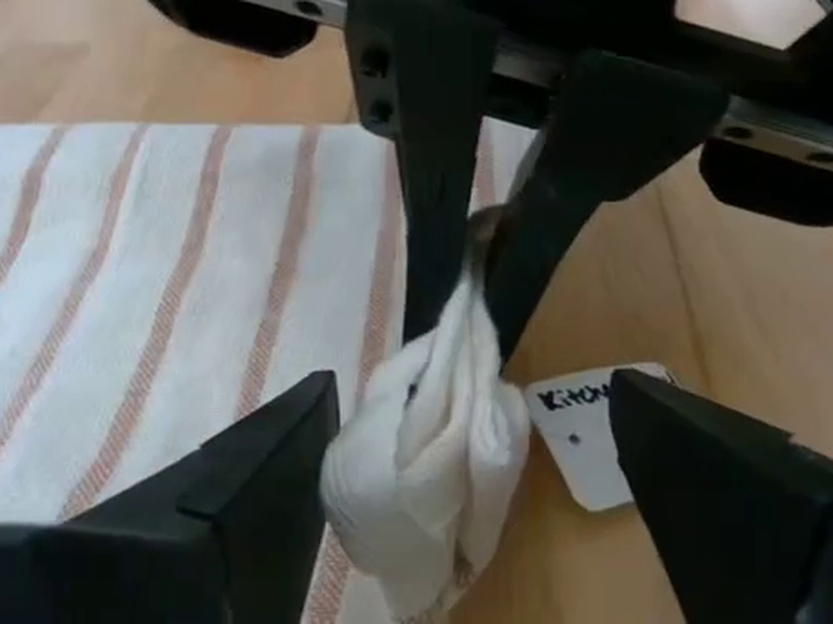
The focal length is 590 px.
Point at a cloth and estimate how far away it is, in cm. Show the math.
Location: (426, 453)
Edges: (365, 396), (514, 488)
Size in the image = √((514 - 365)² + (488 - 396)²) = 175 px
True size ≈ 3.1 cm
Depth = focal length · true size / size in the image = 590 · 3.1 / 175 = 10.5 cm
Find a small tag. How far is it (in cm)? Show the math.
Location: (568, 399)
Edges: (595, 369), (627, 500)
Size in the image = √((627 - 595)² + (500 - 369)²) = 135 px
True size ≈ 3.7 cm
Depth = focal length · true size / size in the image = 590 · 3.7 / 135 = 16.2 cm
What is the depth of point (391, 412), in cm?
10.4
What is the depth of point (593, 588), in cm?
13.3
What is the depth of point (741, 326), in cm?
17.9
